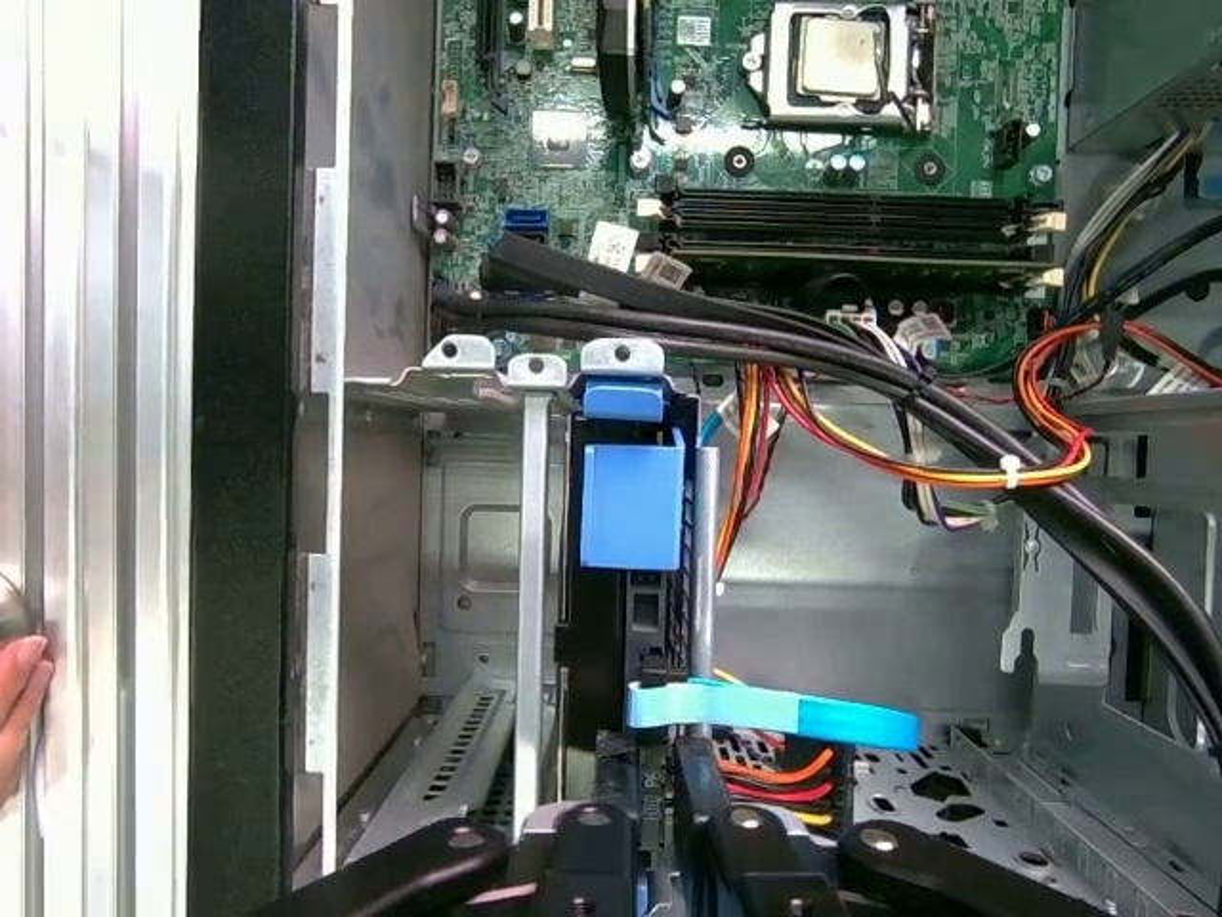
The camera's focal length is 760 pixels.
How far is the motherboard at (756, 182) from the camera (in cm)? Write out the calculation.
Actual size ≈ 24.2 cm
Edges: (434, 182), (1054, 182)
Size in the image = 1054 - 434 = 620 px
Distance = focal length · actual size / size in the image = 760 · 24.2 / 620 = 29.7 cm
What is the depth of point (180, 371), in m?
0.320
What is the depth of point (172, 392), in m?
0.320
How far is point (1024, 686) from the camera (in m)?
0.314
